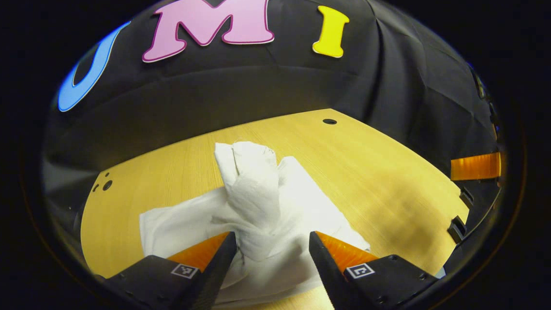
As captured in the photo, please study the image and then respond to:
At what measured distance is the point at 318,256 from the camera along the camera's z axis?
3.87 inches

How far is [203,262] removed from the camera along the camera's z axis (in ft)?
0.233

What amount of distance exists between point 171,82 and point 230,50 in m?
0.171

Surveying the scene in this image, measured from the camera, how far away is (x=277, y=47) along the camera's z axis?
0.347 metres

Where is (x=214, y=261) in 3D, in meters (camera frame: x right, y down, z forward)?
(-0.042, 0.081, 0.075)

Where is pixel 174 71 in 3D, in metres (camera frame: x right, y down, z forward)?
(-0.243, -0.238, 0.266)

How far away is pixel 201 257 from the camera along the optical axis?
0.078 meters

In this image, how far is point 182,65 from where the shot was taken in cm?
26.5

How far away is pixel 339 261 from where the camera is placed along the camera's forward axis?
0.244ft

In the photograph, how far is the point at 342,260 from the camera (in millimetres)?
75

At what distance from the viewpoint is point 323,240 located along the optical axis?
11.3 centimetres

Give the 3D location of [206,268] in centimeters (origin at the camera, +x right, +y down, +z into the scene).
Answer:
(-4.3, 8.0, 6.5)

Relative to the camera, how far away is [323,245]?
4.06 inches
